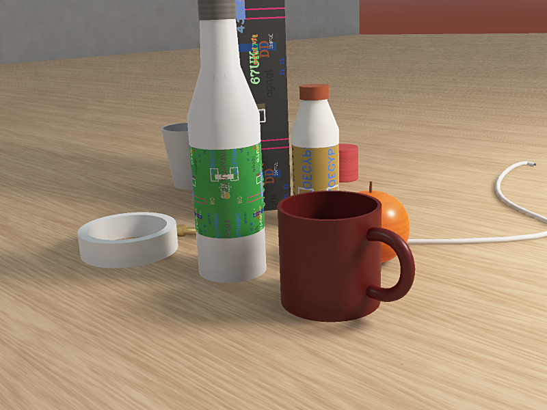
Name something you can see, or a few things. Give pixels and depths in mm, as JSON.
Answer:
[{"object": "mug", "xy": [336, 255], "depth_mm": 448}, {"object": "bottle", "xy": [225, 155], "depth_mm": 506}]

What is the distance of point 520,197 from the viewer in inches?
29.34

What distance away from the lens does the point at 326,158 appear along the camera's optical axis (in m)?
0.640

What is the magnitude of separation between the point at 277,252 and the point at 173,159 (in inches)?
10.95

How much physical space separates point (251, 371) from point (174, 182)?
0.479 meters

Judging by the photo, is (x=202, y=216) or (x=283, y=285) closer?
(x=283, y=285)

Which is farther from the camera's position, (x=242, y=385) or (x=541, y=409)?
(x=242, y=385)

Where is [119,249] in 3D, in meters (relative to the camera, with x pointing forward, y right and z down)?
(0.574, -0.139, 0.040)

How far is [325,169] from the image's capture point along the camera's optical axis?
64.2 centimetres

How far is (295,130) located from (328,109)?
0.040 meters

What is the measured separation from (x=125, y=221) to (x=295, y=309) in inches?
10.01

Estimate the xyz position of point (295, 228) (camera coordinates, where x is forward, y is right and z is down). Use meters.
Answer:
(0.453, 0.016, 0.017)

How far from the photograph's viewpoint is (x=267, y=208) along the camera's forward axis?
73.0 cm

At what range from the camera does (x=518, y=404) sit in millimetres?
360

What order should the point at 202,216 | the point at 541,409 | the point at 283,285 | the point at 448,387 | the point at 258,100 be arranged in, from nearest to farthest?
the point at 541,409, the point at 448,387, the point at 283,285, the point at 202,216, the point at 258,100

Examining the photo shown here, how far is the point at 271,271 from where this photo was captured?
55.8 centimetres

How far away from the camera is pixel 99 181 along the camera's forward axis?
0.895 metres

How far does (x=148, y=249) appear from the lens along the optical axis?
584 mm
